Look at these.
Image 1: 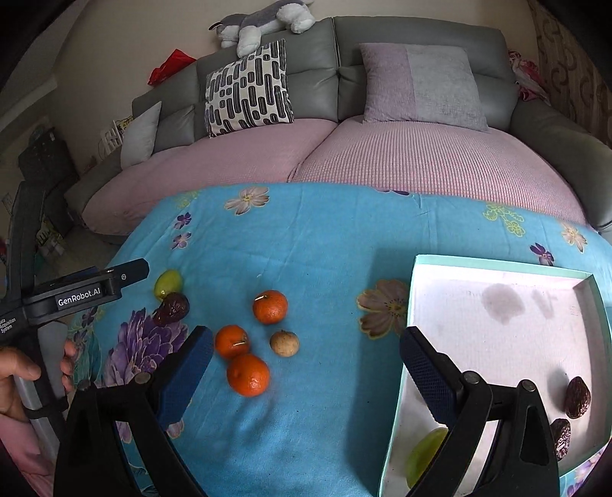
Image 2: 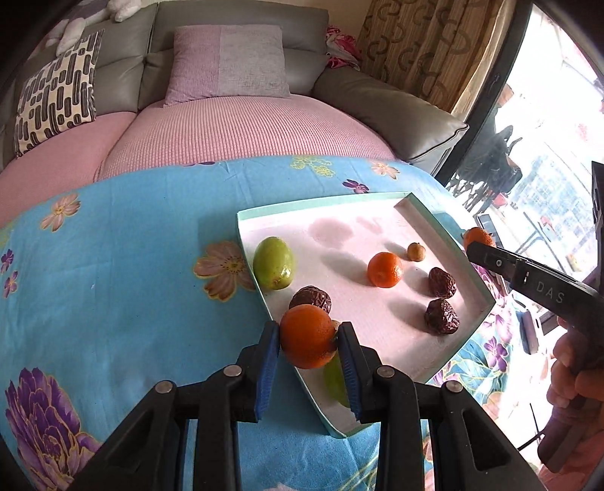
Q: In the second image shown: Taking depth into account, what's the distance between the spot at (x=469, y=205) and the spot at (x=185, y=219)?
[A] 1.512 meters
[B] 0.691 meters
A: A
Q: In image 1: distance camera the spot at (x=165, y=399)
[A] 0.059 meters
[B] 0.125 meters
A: A
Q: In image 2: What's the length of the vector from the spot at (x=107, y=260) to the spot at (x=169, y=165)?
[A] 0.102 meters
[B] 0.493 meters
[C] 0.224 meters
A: C
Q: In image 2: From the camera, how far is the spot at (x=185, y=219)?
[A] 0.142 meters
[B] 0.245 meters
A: B
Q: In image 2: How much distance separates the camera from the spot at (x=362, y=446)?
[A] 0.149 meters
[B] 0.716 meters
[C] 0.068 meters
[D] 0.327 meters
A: A
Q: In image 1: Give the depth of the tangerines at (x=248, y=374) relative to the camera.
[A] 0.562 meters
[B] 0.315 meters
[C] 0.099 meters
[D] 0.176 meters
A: D
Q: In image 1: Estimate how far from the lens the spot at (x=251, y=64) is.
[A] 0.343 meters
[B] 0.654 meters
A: B
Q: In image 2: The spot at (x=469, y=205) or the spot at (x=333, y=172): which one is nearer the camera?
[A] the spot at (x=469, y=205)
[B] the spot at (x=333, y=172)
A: B
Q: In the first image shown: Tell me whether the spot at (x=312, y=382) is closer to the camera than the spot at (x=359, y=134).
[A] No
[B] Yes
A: B
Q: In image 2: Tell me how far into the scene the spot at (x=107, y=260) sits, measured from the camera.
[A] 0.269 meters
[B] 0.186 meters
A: B
